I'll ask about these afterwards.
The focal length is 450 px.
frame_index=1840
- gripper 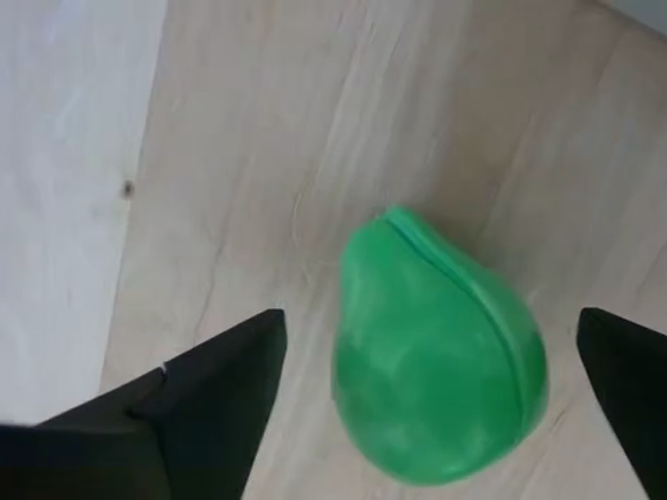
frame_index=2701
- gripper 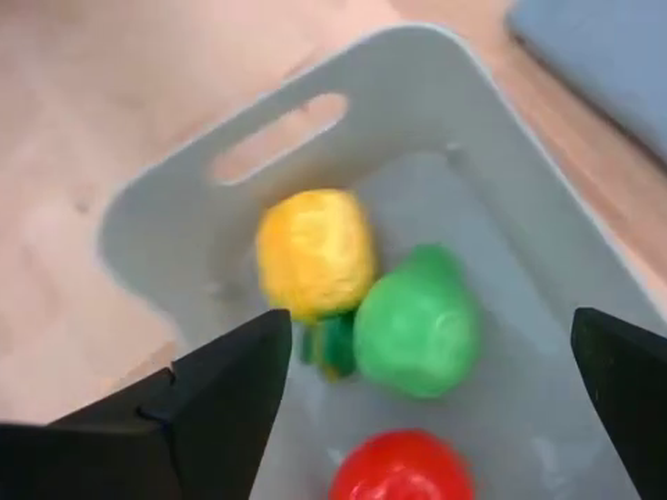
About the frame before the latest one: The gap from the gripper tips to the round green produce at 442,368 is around 2.1 cm.
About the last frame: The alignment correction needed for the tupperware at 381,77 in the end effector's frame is 1.5 cm left and 6.0 cm up.
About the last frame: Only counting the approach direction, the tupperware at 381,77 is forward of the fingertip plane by 7.2 cm.
